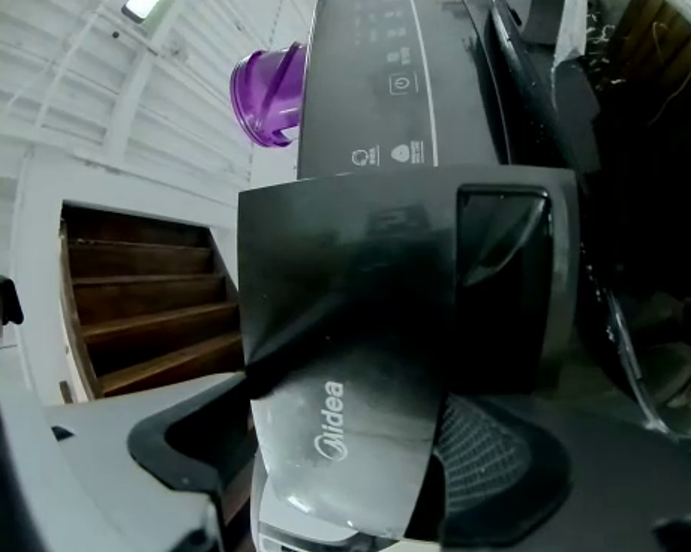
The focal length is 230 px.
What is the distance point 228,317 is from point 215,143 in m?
1.667

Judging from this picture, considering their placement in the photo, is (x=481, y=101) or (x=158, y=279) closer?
(x=481, y=101)

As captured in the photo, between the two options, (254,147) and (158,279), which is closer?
(158,279)

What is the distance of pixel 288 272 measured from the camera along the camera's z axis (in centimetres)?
8.0

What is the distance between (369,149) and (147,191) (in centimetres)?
176.3

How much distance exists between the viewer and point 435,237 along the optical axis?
0.210 feet

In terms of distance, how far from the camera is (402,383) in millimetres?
69

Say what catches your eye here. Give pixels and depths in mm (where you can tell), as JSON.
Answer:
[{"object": "bucket", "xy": [273, 96], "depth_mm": 255}, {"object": "detergent drawer", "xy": [345, 435]}]

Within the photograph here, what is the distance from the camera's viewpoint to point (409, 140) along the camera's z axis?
0.119 metres

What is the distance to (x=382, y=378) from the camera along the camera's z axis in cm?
7.1

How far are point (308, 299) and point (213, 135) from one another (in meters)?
2.555

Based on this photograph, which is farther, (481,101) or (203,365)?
(203,365)

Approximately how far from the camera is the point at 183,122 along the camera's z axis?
1.491 m

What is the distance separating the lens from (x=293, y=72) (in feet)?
0.772

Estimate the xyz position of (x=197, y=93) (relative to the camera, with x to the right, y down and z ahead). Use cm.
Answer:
(-134.5, -164.3, 151.2)

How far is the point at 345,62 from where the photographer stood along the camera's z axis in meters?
0.132

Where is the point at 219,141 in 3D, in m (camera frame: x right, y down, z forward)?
(-1.254, -1.332, 1.906)

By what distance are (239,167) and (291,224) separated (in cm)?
270.6
